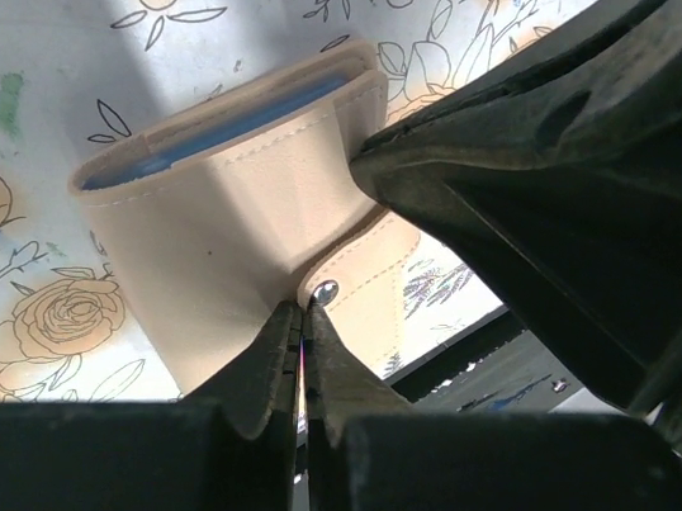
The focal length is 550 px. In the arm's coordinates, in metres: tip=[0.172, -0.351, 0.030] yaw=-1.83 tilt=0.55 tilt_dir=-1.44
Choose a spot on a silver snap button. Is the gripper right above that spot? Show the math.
Silver snap button: pixel (326, 292)
Where the gripper would land: (269, 273)
Offset right in the picture: about 0.006 m
Offset up in the picture: about 0.007 m (measured parallel to the ground, though from here the point appears below the landing spot)
Picture right, in the arm's axes = (cos(yaw), sin(yaw)) = (cos(-1.83), sin(-1.83)) = (-0.256, -0.967)
Picture up, in the arm's axes = (-sin(yaw), cos(yaw)) = (0.967, -0.256)
Move = offset right * picture right + offset up * picture up = 0.006 * (-0.256, -0.967) + 0.007 * (0.967, -0.256) = (0.005, -0.008) m
Target = tip + move = (0.172, -0.351) + (0.005, -0.008) = (0.177, -0.359) m
Length of the move = sqrt(0.005^2 + (-0.008)^2) = 0.009 m
Lined up (within 0.02 m)? 0.009 < 0.02, so yes
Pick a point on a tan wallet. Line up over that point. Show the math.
Tan wallet: pixel (247, 228)
Where the gripper would land: (269, 273)
Offset right in the picture: about -0.014 m
Offset up in the picture: about 0.034 m
Picture right, in the arm's axes = (cos(yaw), sin(yaw)) = (cos(-1.83), sin(-1.83)) = (-0.256, -0.967)
Picture up, in the arm's axes = (-sin(yaw), cos(yaw)) = (0.967, -0.256)
Move = offset right * picture right + offset up * picture up = -0.014 * (-0.256, -0.967) + 0.034 * (0.967, -0.256) = (0.036, 0.005) m
Target = tip + move = (0.172, -0.351) + (0.036, 0.005) = (0.208, -0.346) m
Length of the move = sqrt(0.036^2 + 0.005^2) = 0.036 m
Lined up before moving (within 0.02 m)? 0.036 >= 0.02, so no
